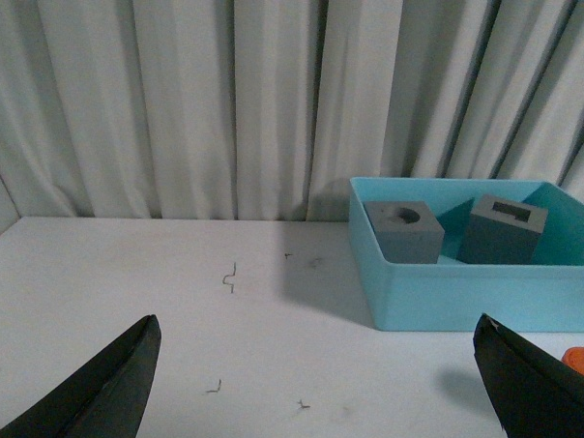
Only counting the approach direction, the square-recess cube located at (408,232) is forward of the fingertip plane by 35.0 centimetres.
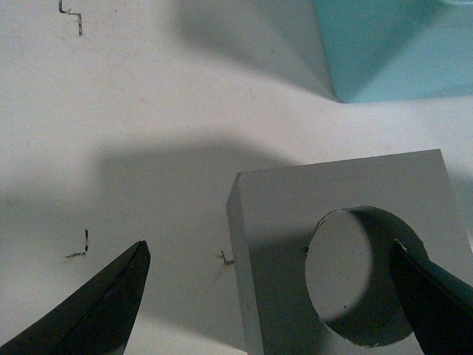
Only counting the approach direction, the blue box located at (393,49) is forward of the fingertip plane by 8.5 centimetres.
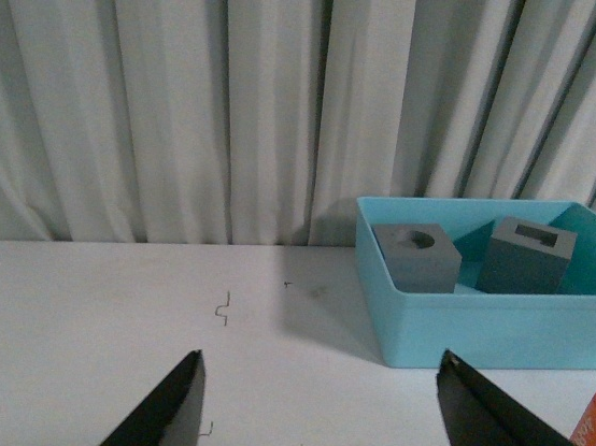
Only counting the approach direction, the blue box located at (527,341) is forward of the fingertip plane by 25.4 centimetres.
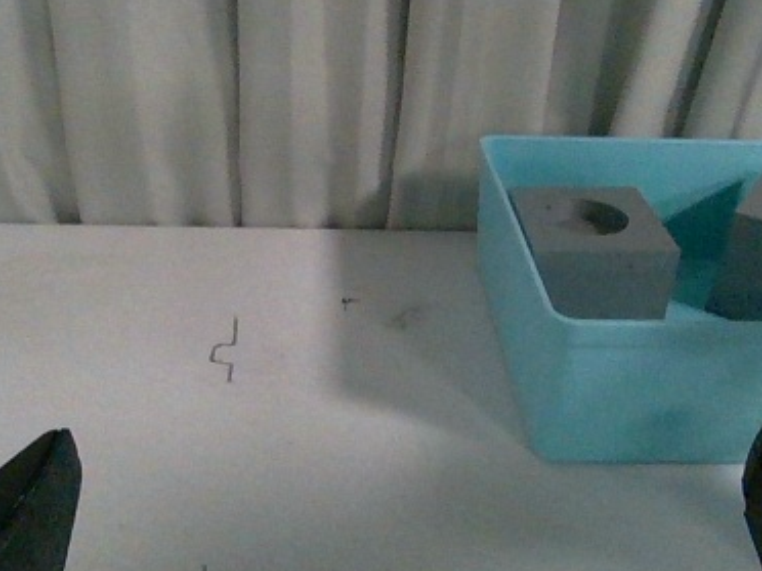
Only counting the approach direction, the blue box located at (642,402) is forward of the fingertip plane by 25.5 centimetres.
